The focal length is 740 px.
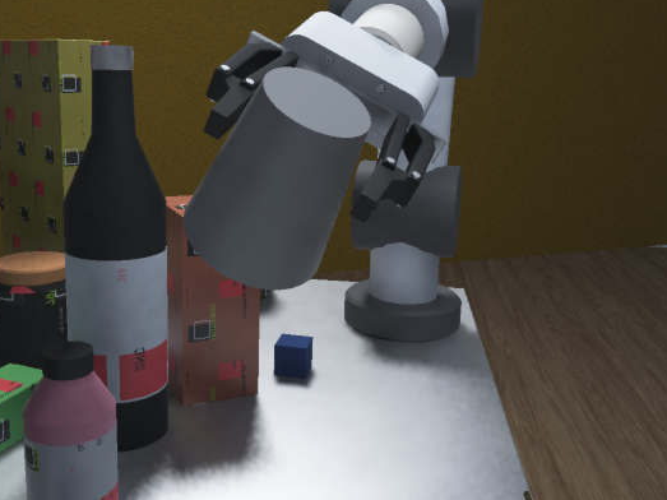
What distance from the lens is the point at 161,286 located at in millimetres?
557

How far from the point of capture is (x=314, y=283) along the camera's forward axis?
0.998 m

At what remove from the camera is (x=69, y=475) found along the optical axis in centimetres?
43.6

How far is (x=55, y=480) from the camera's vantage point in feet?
1.430

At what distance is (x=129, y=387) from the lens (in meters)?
0.552

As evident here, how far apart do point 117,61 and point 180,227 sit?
14.8 centimetres

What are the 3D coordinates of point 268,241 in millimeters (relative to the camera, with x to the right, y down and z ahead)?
(-30, -4, 338)

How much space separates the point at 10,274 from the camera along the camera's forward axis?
661 mm

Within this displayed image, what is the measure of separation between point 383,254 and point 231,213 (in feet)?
1.621

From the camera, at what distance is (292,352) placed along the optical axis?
0.700 m

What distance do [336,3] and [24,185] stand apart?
486mm

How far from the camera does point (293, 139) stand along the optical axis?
0.311 metres

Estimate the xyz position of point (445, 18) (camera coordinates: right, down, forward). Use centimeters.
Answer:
(8.1, -16.7, 53.1)

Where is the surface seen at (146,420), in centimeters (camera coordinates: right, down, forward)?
(-14.4, 13.0, 56.7)

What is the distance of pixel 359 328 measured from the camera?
82.3 cm

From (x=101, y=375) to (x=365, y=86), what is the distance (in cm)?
29.2
